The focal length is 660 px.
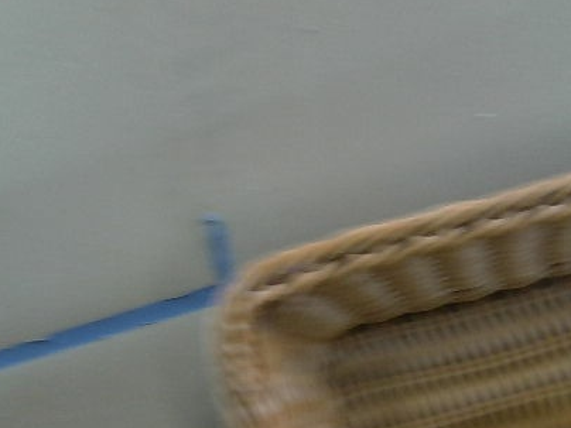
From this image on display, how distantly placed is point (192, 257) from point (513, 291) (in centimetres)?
14.9

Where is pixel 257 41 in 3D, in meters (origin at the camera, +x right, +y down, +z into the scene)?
(-0.014, -0.085, 0.333)

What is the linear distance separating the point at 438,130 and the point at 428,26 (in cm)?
5.2

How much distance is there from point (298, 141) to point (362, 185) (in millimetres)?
38

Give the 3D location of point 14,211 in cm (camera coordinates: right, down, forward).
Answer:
(-13.6, -0.1, 33.2)

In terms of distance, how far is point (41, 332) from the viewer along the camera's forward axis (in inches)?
12.52

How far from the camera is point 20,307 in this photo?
0.322m

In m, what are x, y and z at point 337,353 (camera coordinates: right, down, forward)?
(0.023, 0.063, 0.293)

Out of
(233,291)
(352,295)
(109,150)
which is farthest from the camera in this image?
(109,150)

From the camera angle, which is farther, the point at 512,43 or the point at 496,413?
the point at 512,43

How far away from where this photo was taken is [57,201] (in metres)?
0.330

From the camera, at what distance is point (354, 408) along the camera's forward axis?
0.288 m

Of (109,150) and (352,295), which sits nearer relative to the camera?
(352,295)

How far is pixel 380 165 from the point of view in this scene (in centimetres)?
31.6

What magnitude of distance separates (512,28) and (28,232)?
255 mm

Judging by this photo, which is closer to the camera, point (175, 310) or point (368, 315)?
point (368, 315)

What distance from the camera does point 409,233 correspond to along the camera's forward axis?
0.790 feet

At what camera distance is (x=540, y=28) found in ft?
1.045

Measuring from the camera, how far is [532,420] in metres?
0.279

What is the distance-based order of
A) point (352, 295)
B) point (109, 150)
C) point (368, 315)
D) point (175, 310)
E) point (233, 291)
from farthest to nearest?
1. point (109, 150)
2. point (175, 310)
3. point (368, 315)
4. point (352, 295)
5. point (233, 291)

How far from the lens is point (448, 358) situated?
0.944 ft

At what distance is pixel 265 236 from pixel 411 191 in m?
0.073

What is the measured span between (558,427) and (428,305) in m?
0.075
